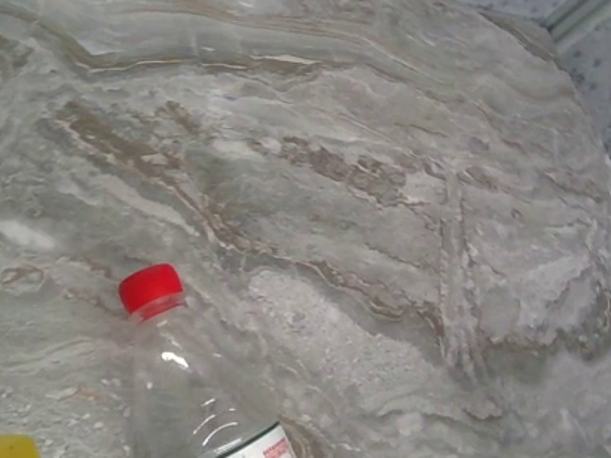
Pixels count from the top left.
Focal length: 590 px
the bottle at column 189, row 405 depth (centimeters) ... 29.7
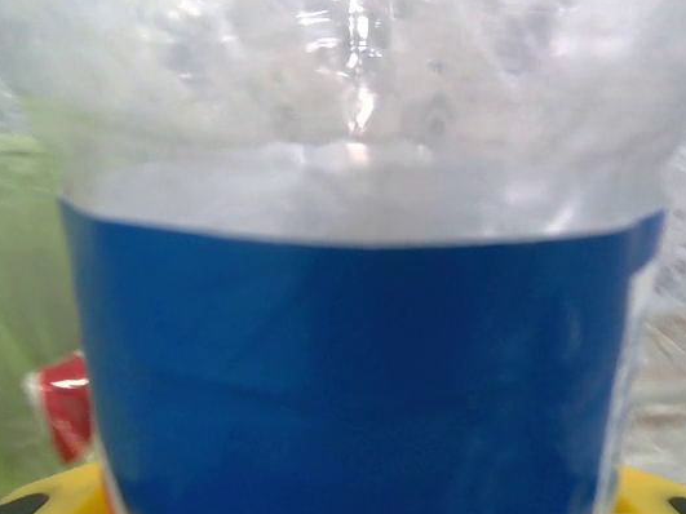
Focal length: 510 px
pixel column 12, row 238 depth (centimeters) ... 31.9
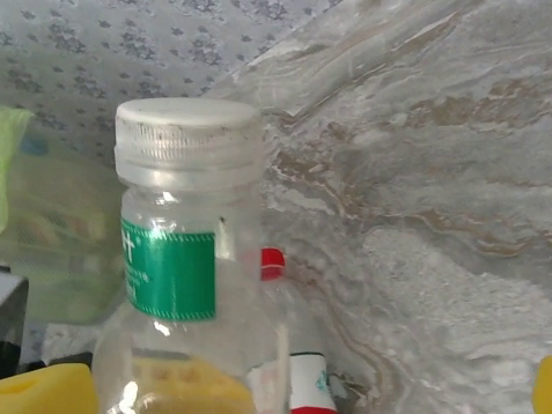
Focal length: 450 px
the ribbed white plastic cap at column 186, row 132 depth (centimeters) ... 11.3
